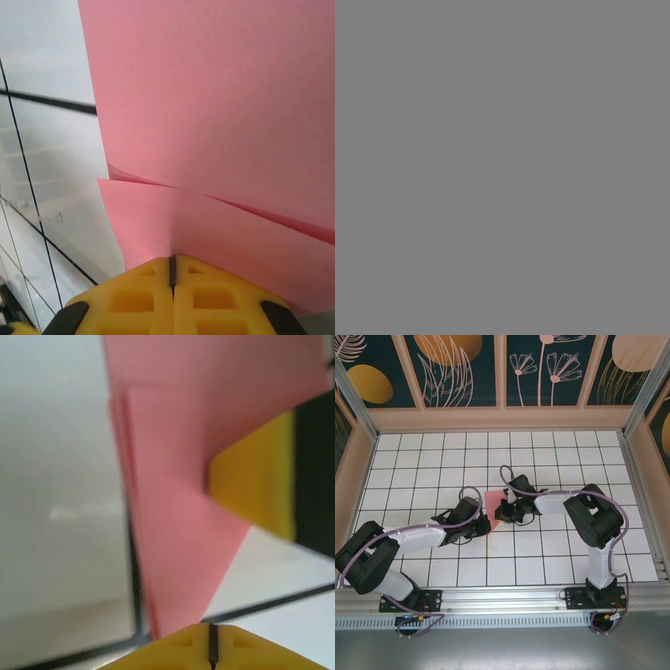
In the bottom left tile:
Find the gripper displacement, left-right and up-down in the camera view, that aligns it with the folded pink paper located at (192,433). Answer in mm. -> Roughly 7mm to the left and 43mm up.
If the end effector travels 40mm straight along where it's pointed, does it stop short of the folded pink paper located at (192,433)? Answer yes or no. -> Yes.
